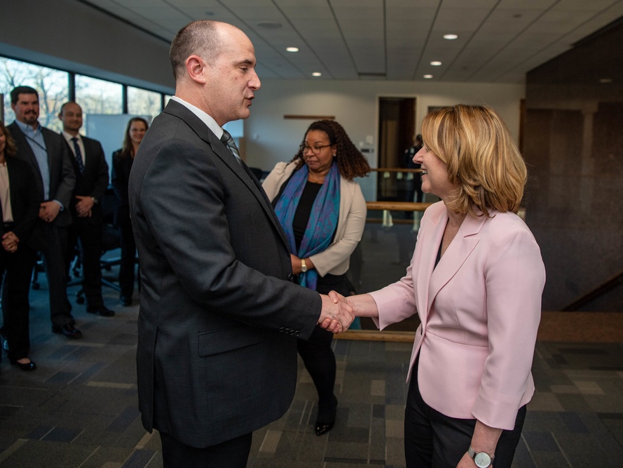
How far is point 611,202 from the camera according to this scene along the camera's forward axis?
809cm

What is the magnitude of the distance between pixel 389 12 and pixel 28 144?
532 centimetres

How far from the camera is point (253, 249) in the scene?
156 centimetres

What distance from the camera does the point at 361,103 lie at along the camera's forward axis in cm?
1607

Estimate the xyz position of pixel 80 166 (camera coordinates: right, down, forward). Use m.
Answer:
(-2.15, -0.62, 5.17)

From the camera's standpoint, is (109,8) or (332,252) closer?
(332,252)

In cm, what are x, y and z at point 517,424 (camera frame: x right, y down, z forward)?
(58, 54, 158)

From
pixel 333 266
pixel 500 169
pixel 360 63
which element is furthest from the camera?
pixel 360 63

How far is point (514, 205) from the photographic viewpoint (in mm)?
1538

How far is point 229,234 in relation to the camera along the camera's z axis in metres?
1.49

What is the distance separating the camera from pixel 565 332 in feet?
16.8

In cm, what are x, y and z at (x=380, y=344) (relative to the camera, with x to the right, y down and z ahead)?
(57, 92, 468)

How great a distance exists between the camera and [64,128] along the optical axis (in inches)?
206

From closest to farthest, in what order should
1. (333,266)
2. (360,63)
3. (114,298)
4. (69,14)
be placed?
(333,266), (114,298), (69,14), (360,63)

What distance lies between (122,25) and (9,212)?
19.7ft

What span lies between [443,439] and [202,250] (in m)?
0.87

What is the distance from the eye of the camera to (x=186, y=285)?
144 centimetres

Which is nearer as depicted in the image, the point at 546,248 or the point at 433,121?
the point at 433,121

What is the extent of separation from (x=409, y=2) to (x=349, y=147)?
16.2 ft

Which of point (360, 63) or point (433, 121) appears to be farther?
point (360, 63)

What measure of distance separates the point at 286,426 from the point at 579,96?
8692mm

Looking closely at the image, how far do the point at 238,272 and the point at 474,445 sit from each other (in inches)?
30.4

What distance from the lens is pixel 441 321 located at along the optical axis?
1.60 metres
